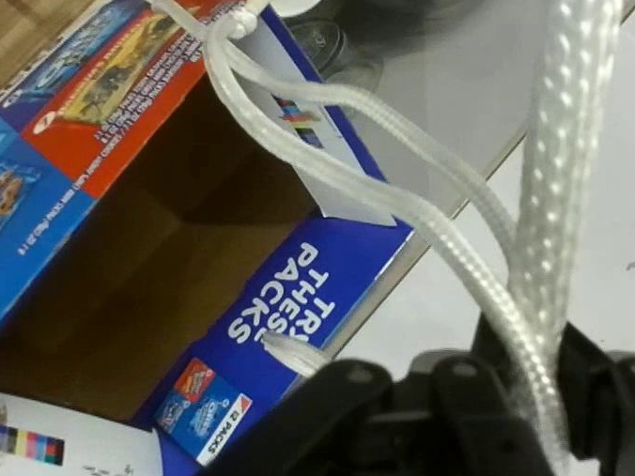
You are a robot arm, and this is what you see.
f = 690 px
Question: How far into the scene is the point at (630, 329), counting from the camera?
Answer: 312 mm

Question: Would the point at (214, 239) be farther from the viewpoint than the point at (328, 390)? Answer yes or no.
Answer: Yes

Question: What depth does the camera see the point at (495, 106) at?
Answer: 467 mm

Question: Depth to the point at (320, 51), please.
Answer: 540 mm

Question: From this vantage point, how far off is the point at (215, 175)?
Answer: 588 mm

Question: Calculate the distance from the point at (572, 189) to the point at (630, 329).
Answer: 199 mm

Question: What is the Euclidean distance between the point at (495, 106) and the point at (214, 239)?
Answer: 236 mm

